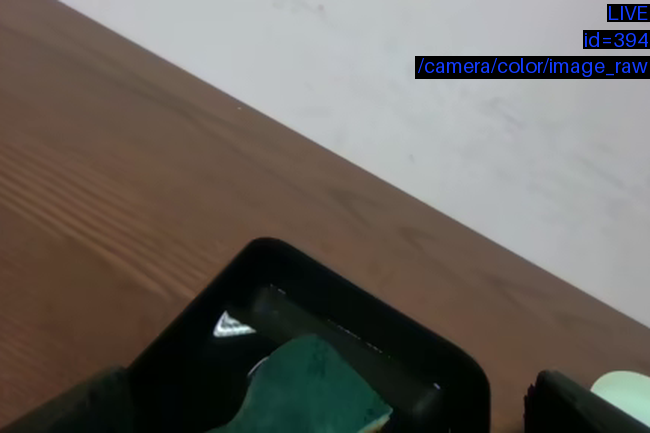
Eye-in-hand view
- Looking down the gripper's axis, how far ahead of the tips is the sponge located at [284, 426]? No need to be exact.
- Approximately 0.10 m
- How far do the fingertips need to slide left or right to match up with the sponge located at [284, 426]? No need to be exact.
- Left by 0.02 m
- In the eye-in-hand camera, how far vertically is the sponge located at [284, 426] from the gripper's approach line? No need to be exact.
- Down by 0.13 m
